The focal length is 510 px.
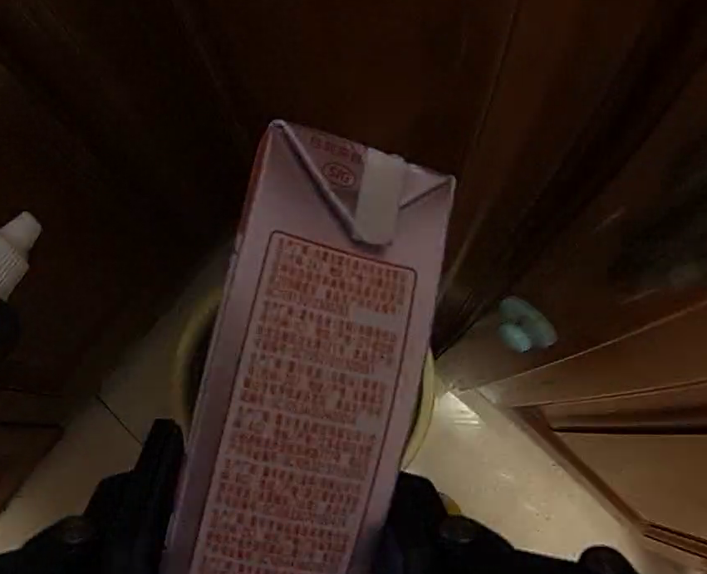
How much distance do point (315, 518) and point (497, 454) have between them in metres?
0.598

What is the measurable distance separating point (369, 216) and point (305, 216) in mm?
12

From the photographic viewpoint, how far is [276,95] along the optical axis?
0.291 meters

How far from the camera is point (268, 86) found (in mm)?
287

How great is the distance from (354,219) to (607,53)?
0.076m

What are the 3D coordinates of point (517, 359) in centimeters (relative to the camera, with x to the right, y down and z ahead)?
(11.3, 4.8, 33.3)

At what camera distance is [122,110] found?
35.7cm

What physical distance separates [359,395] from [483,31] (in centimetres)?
10.6

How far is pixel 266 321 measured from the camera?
8.8 cm

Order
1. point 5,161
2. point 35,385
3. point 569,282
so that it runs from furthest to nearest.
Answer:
1. point 35,385
2. point 5,161
3. point 569,282

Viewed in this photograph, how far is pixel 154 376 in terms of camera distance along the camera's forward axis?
661 millimetres

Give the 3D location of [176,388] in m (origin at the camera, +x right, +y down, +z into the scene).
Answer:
(-0.154, 0.090, 0.424)

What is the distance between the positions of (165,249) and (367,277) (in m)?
0.513

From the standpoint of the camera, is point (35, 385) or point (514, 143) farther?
point (35, 385)

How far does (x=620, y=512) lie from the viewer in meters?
0.516

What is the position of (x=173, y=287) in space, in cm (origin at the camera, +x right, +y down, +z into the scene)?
(-23.4, 0.0, 63.7)

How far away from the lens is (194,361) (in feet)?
1.483

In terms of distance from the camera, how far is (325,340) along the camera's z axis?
90mm

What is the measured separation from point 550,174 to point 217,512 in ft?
0.470

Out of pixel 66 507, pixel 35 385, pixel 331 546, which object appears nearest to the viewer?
pixel 331 546

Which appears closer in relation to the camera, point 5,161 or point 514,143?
point 514,143

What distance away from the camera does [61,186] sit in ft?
1.155
